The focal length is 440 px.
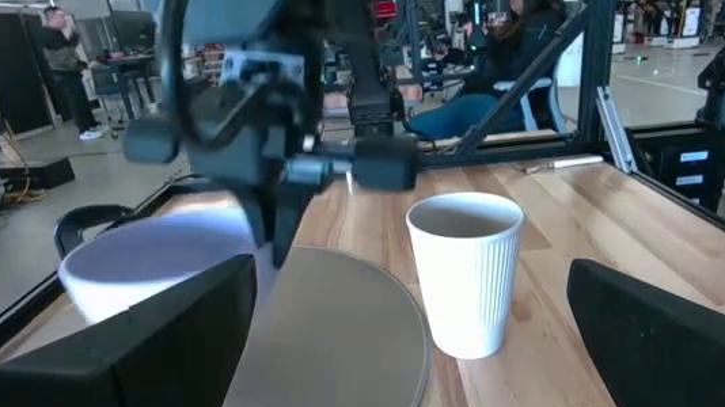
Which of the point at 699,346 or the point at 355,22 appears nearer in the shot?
the point at 699,346

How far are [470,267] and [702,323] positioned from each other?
8.57 inches

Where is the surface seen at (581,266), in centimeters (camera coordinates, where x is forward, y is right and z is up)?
(10.2, 5.2, -1.5)

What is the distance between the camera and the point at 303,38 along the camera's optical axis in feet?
0.807

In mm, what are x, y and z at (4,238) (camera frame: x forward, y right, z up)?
(3052, -2415, -234)

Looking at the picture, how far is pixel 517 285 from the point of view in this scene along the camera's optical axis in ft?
1.367

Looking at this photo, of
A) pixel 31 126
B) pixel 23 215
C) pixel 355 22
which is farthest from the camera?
pixel 31 126

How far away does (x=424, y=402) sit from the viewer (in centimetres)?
29.8

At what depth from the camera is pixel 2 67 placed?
12.582 ft

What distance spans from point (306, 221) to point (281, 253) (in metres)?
0.311

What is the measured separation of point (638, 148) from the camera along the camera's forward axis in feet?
2.384

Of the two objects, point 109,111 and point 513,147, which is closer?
point 513,147

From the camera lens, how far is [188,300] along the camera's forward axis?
7.9 cm

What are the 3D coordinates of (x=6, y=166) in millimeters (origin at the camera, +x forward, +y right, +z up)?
(3752, -2955, 310)

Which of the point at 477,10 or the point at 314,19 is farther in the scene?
the point at 477,10

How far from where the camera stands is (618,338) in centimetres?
8.7

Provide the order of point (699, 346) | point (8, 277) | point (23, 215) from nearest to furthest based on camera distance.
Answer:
point (699, 346)
point (8, 277)
point (23, 215)

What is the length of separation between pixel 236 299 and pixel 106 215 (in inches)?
25.75

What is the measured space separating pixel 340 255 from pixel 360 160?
269mm

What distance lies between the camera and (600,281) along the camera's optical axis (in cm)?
9.2

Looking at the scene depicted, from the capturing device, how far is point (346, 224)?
600 mm

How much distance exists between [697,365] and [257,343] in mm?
355
